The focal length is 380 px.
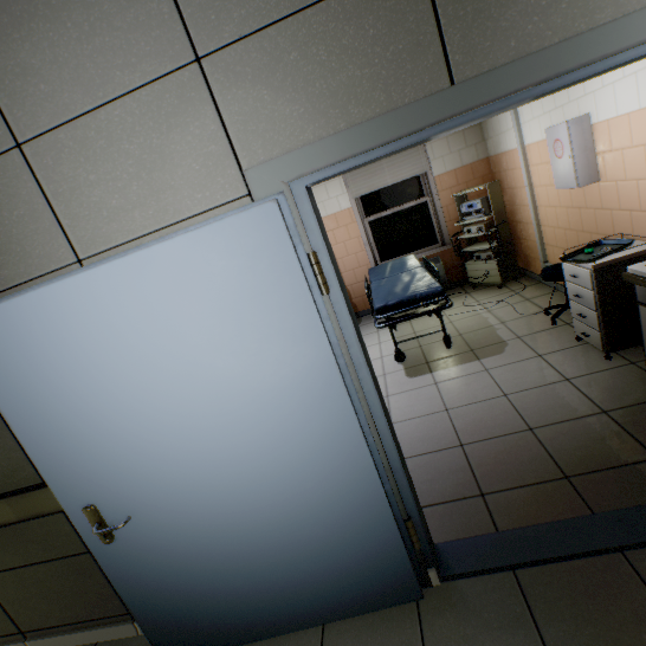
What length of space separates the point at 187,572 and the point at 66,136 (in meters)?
2.02

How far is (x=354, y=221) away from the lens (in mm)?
6286

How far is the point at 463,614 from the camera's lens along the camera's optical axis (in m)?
1.82

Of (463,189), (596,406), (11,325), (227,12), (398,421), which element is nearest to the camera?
(227,12)

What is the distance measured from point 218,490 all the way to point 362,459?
0.67 m

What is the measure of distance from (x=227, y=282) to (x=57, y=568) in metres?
2.13

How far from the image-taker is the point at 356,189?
6054 millimetres

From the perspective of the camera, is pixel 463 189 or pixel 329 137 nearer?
pixel 329 137

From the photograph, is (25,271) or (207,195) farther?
(25,271)

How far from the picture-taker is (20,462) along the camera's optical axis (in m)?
2.01

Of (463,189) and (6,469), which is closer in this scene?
(6,469)

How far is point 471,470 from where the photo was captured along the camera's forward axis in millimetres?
2614

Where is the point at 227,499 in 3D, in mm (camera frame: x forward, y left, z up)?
(1754, 438, -810)

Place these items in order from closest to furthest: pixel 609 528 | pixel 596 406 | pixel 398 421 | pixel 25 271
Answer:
pixel 25 271
pixel 609 528
pixel 596 406
pixel 398 421

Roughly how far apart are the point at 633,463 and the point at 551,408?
686mm

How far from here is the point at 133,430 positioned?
165 centimetres

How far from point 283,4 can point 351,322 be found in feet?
3.80

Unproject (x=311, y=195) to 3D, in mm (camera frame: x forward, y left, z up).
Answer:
(1562, 47, 530)

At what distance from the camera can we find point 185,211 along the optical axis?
59.6 inches

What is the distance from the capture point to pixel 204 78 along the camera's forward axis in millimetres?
1358

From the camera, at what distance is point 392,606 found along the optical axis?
6.45 feet

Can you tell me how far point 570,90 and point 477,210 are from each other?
7.18 ft

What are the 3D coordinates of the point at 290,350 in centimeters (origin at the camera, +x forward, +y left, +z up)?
(154, 13, -11)
